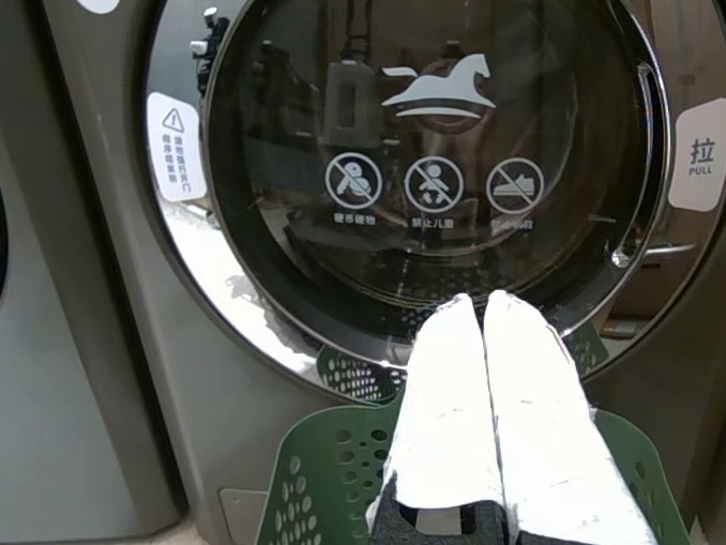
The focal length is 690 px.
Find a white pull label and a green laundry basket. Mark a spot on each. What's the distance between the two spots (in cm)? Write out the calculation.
White pull label: pixel (704, 130), depth ≈ 58.5 cm
Green laundry basket: pixel (332, 451), depth ≈ 76.2 cm
Difference in the image plane ≈ 45.3 cm
Depth difference = 76.2 − 58.5 = 17.7 cm
Total distance = √(difference in the image plane² + depth difference²) = √(45.3² + 17.7²) = 48.6 cm
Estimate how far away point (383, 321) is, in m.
0.70
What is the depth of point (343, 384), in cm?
73.7
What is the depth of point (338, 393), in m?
0.74
